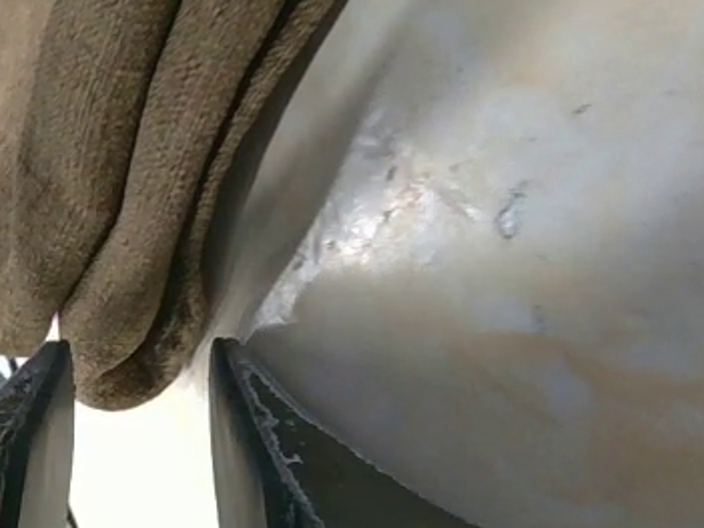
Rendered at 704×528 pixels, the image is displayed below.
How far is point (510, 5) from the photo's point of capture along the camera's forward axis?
9.5 centimetres

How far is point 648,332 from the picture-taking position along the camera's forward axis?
0.091m

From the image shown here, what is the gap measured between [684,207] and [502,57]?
2.4cm

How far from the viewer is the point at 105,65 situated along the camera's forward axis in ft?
0.379

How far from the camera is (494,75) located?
0.322 feet

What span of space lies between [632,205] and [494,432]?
0.034m

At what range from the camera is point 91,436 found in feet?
0.699

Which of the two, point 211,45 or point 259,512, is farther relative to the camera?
point 211,45

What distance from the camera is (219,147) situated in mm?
124

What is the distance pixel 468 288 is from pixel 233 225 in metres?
0.049

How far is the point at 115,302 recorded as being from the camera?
0.138 metres

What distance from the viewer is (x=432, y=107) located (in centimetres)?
10.6

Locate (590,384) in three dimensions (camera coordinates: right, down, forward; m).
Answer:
(0.024, 0.012, 0.097)

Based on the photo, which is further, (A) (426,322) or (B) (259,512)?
(A) (426,322)

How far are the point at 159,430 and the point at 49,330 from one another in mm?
37

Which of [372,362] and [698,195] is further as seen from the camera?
[372,362]

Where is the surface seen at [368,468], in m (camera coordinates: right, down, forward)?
(0.001, 0.022, 0.094)

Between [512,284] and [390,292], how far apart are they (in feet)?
0.066

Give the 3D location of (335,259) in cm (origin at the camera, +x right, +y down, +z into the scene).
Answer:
(-0.3, -0.1, 12.5)

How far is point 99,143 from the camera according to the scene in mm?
124

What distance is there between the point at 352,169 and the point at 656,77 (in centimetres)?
4.3
